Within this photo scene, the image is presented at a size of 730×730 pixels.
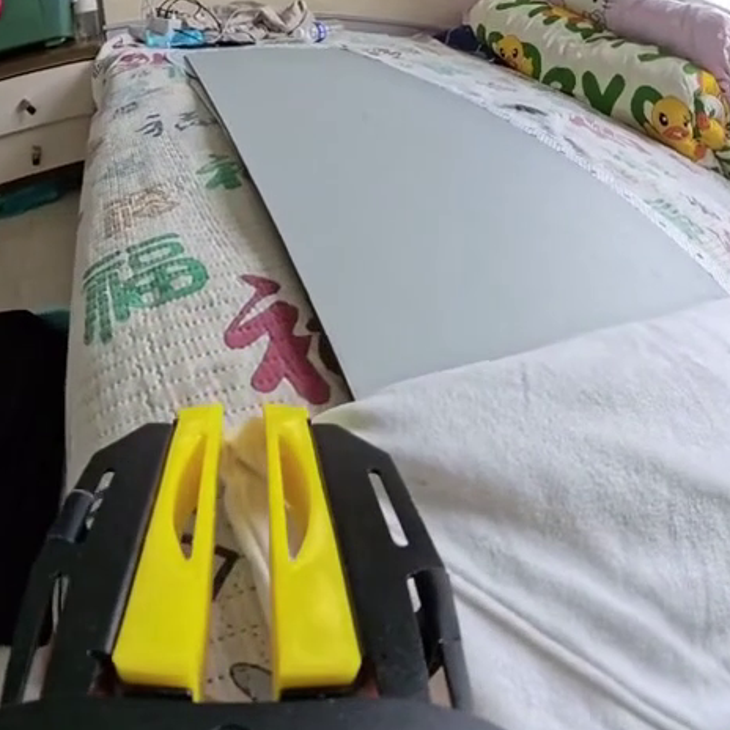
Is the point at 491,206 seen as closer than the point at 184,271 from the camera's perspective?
No

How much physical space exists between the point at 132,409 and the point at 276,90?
100.0 centimetres

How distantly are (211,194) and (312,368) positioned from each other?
0.360 metres

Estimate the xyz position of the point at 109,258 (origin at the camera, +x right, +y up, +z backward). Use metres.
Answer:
(-0.284, 0.128, -0.438)

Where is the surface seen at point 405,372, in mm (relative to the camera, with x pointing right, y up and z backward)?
(30, -5, -335)

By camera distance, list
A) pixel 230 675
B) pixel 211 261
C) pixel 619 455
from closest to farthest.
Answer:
pixel 230 675
pixel 619 455
pixel 211 261

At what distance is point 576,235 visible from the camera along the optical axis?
58.5cm

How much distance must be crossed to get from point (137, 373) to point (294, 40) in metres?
2.234

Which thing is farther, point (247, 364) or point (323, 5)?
point (323, 5)

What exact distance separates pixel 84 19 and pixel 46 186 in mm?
1044

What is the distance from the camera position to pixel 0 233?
1.649 meters

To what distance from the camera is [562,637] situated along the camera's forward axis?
19.8cm

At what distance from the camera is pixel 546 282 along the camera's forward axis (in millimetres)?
474

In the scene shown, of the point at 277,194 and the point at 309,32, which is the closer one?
the point at 277,194

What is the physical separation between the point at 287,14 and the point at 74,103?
1.204 m

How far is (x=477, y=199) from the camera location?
59.5 cm

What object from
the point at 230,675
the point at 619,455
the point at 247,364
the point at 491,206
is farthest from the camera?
the point at 491,206

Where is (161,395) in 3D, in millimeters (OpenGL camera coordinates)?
(-149, -22, -301)

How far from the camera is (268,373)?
329mm

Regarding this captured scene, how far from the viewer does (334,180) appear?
567 millimetres

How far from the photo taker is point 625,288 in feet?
1.661

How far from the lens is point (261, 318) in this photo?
0.375m

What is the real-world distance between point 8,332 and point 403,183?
29.07 inches
